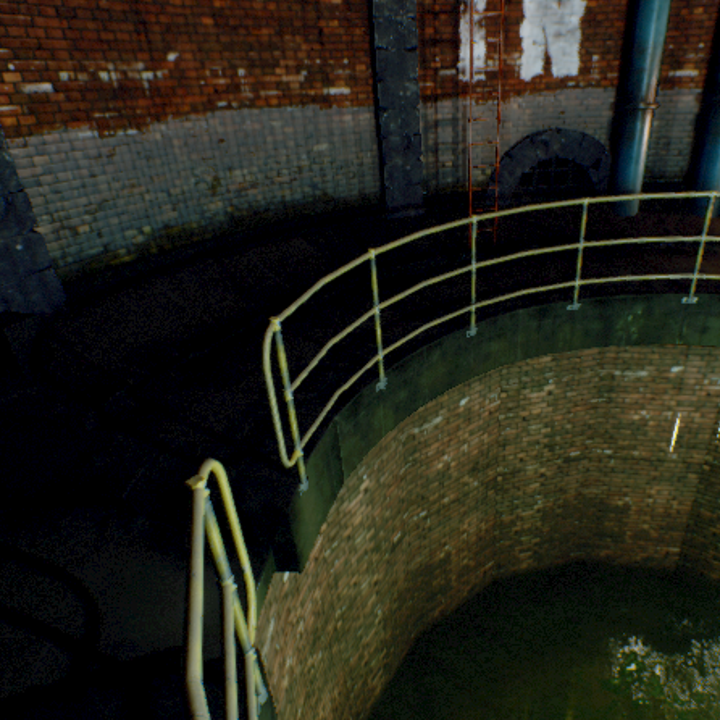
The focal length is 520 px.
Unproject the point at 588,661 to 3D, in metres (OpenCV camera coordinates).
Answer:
(4.51, 5.89, 9.93)

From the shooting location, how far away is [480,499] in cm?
752

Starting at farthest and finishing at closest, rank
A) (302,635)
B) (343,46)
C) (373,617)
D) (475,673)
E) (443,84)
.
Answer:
(475,673) > (443,84) > (343,46) > (373,617) > (302,635)

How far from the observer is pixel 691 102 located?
25.2ft

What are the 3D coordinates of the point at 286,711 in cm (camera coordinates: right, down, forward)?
(-59, 298, 459)

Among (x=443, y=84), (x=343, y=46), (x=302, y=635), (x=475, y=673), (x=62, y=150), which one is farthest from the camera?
(x=475, y=673)

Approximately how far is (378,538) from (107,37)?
20.4 ft

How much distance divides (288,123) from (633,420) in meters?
6.51

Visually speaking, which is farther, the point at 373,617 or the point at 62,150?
the point at 373,617

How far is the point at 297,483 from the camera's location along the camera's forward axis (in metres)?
3.78

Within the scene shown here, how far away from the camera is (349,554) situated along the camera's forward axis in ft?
18.7

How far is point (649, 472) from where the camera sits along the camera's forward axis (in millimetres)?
7551

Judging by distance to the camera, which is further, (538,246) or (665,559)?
(665,559)

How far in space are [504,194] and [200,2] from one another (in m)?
5.21

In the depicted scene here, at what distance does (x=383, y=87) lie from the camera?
7457 millimetres

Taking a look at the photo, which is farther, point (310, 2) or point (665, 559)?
point (665, 559)

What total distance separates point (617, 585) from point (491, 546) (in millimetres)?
2676

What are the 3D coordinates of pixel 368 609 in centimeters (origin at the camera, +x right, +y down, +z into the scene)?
(14, 302, 640)

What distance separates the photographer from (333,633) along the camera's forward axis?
575cm

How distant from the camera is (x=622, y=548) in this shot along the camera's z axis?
8.38 metres

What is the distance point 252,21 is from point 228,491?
6.49m

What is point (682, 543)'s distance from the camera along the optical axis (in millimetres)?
8039

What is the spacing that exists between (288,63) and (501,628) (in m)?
9.78
